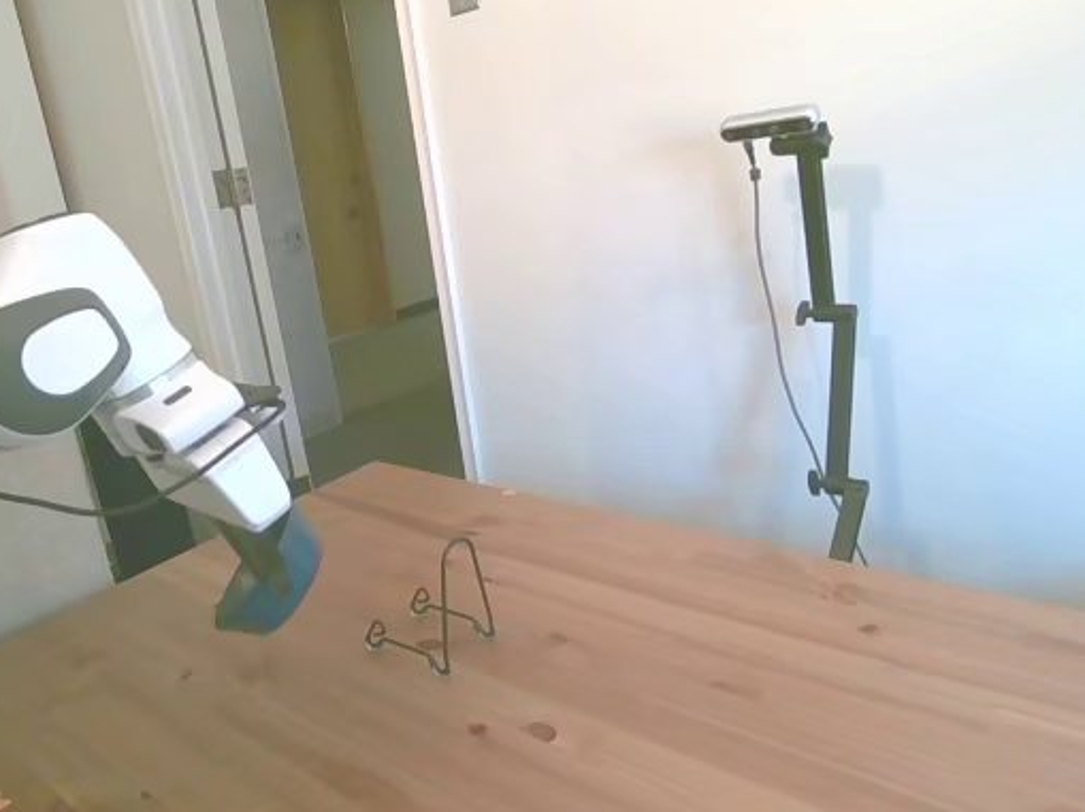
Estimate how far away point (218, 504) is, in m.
0.628
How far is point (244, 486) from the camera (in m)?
0.595
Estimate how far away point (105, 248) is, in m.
0.591
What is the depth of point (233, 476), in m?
0.592
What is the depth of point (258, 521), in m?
0.602
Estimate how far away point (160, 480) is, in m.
0.713
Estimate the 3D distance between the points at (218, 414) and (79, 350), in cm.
9.9
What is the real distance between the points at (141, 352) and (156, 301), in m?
0.042
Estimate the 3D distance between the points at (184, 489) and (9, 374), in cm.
19.6
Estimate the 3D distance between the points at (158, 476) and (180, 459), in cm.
13.3
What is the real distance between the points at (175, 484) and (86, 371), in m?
0.168
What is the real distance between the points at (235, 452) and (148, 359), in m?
0.095
